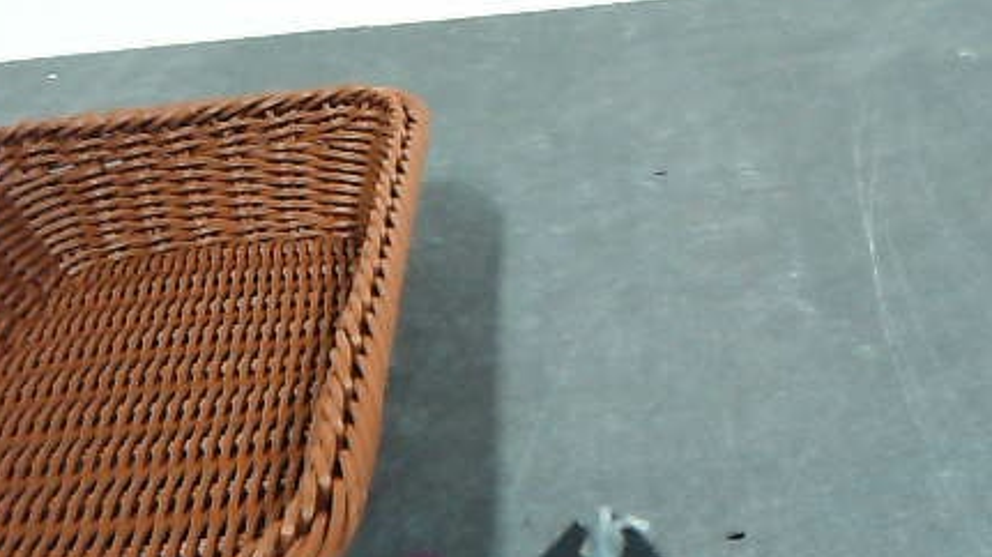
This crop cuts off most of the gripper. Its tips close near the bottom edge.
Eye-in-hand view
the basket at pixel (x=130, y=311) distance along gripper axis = 26.3 centimeters
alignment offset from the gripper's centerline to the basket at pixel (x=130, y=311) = left 18.4 centimeters, down 6.1 centimeters
